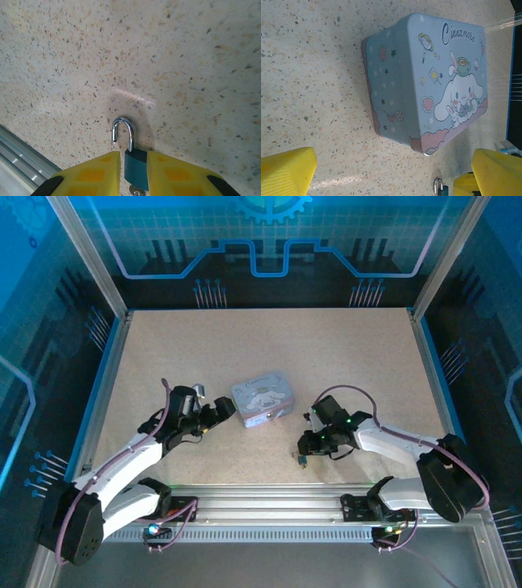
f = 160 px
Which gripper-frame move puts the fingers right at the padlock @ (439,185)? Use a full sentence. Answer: The TCP reaches the padlock @ (439,185) after a tool-frame translation of 8.8 cm to the right, 21.3 cm down and 12.5 cm forward.
